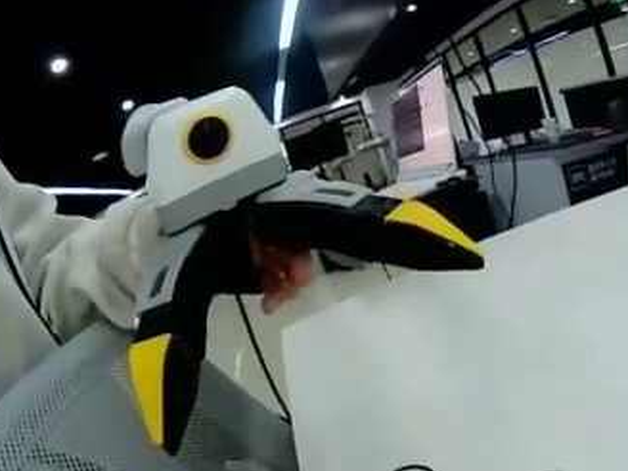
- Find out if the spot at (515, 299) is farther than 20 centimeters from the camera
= yes
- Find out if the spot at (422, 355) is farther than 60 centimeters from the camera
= no
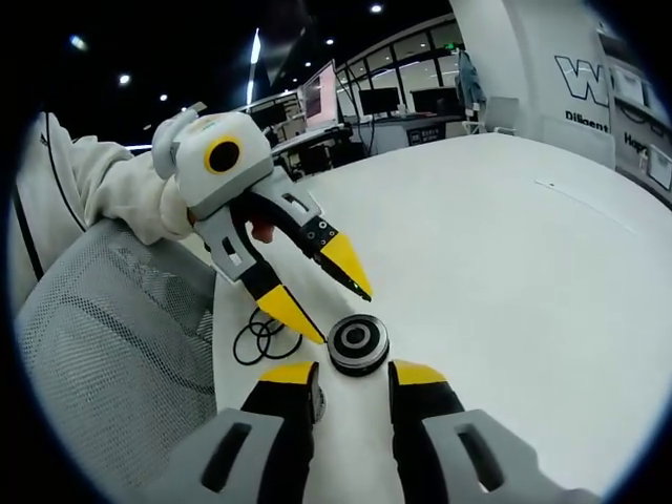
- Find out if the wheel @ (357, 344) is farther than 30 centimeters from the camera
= no
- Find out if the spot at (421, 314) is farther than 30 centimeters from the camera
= no
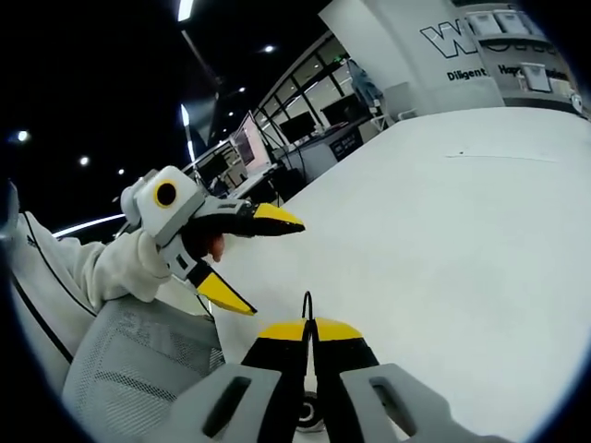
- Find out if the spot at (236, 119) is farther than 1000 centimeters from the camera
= no
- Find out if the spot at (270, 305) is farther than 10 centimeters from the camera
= yes
